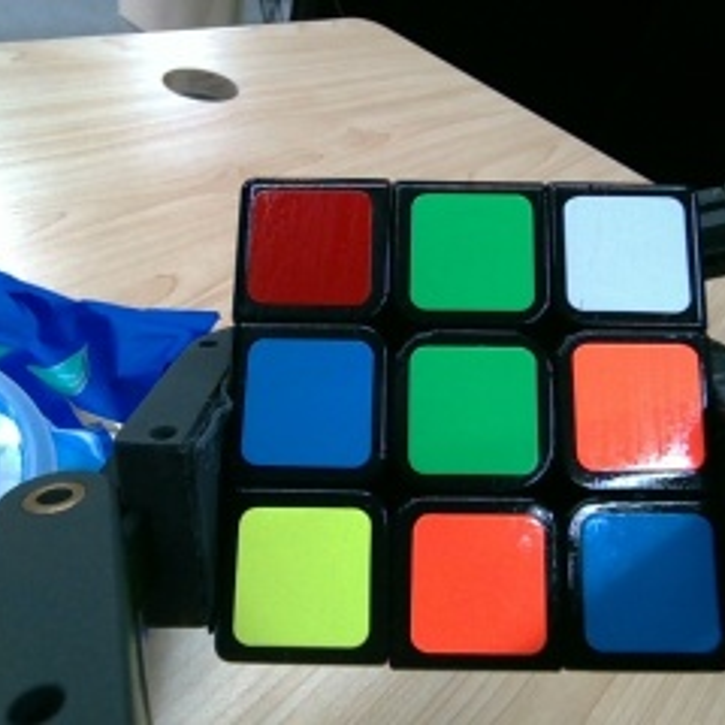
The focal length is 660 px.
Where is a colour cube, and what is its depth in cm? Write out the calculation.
Pixel: (469, 505)
Endpoints: (473, 665), (481, 181)
Size in pixels = √((481 − 473)² + (665 − 181)²) = 484 px
Actual size ≈ 6.3 cm
Depth = focal length × actual size / size in pixels = 660 × 6.3 / 484 = 8.6 cm
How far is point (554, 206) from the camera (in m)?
0.091
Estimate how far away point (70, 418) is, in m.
0.197
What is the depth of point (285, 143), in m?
0.408
